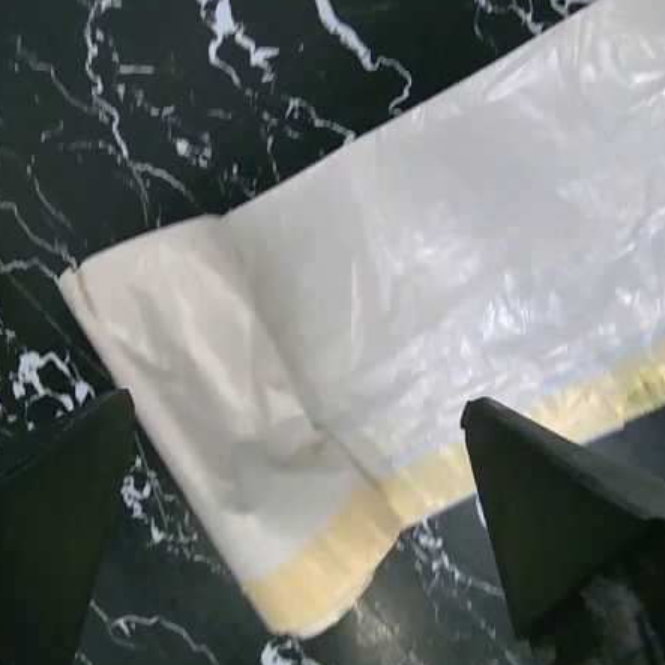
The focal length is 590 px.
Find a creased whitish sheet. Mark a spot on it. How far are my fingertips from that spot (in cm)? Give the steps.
Where the fingertips would meet: at (297, 404), depth ≈ 14.9 cm
Creased whitish sheet: at (554, 240), depth ≈ 26.8 cm
Forward = object depth - fingertip depth = 26.8 - 14.9 = 11.9 cm
Right of the fingertips ≈ 11.6 cm
Down from the fingertips ≈ -5.9 cm
Total distance = √(forward² + right² + down²) = √(11.9² + 11.6² + (-5.9)²) = 17.6 cm
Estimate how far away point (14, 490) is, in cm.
9.1
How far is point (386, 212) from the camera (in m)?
0.275
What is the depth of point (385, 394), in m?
0.279
